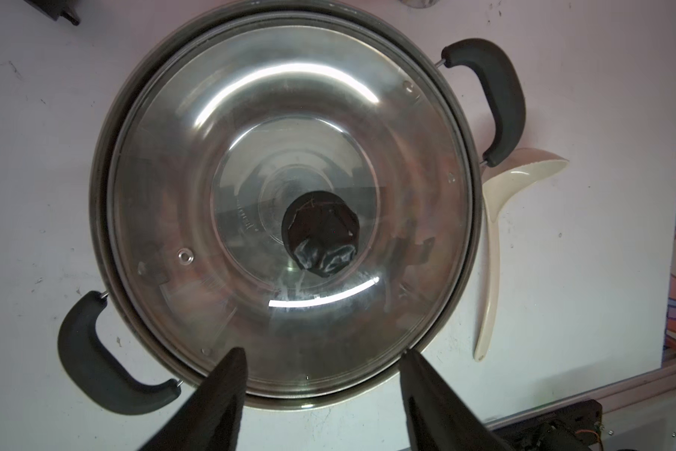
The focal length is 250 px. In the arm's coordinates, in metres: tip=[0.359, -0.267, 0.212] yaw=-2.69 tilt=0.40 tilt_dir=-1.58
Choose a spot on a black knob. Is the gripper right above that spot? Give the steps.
Black knob: at (319, 233)
Spot straight below the gripper: (292, 248)
Error right in the picture ≈ 0.004 m
Error up in the picture ≈ 0.041 m
Picture right, in the arm's axes = (cos(yaw), sin(yaw)) = (cos(-2.69), sin(-2.69)) = (-0.900, -0.436)
Picture up, in the arm's axes = (-sin(yaw), cos(yaw)) = (0.436, -0.900)
Move = error right × picture right + error up × picture up = 0.004 × (-0.900, -0.436) + 0.041 × (0.436, -0.900) = (0.014, -0.039) m
New position = tip + move = (0.359, -0.267) + (0.014, -0.039) = (0.373, -0.306) m
Distance to move = √(0.014² + (-0.039)²) = 0.041 m
Lined up (within 0.02 m)? 0.041 ≥ 0.02, so no
